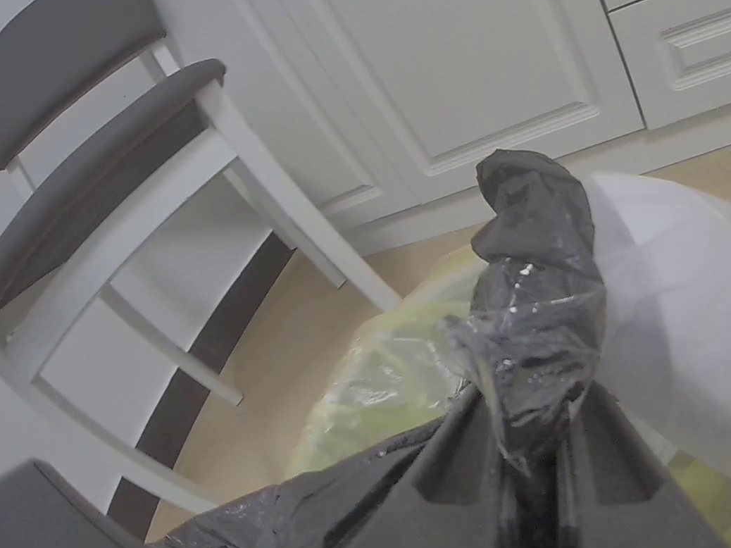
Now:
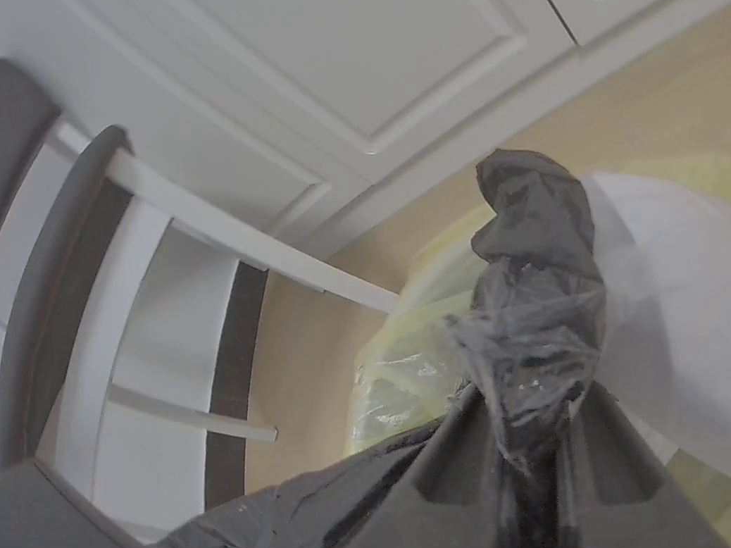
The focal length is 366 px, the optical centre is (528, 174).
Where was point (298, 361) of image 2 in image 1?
[291, 343]
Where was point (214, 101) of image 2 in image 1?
[306, 80]
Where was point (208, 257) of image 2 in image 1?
[244, 218]
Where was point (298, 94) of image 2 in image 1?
[382, 99]
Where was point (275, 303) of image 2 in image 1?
[288, 284]
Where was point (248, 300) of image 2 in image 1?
[264, 272]
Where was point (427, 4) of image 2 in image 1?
[520, 54]
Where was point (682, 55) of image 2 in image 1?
out of view
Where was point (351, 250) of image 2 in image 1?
[382, 257]
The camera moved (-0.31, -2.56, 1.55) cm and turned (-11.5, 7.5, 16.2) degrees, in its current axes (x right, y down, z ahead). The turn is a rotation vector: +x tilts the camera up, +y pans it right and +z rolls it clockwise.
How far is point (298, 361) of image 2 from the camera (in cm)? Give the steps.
In image 1: (291, 343)
Lens distortion: too large to triangulate
Depth ≈ 60.5 cm
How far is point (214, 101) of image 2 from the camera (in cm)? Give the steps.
In image 1: (306, 80)
Lens distortion: too large to triangulate
Depth ≈ 41.5 cm
